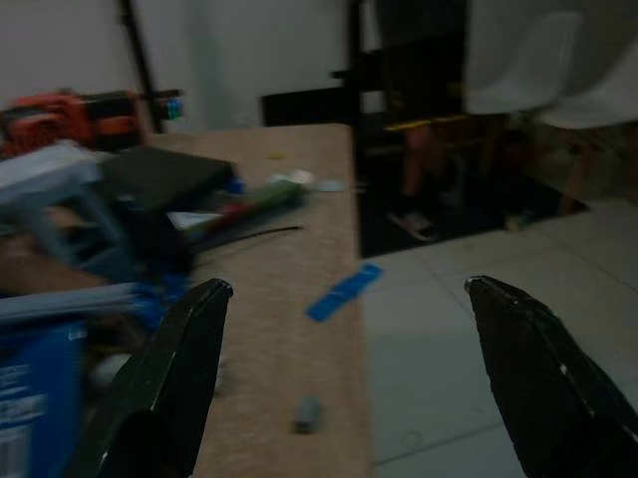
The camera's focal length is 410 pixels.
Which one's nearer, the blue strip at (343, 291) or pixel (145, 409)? Pixel (145, 409)
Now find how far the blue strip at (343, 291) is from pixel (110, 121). About 0.539 m
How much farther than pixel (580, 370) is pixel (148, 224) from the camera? About 0.274 m
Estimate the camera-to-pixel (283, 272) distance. About 0.348 m
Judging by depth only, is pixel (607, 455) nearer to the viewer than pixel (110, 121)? Yes
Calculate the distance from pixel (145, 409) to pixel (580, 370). About 0.074 m
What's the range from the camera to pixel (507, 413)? About 0.090 m
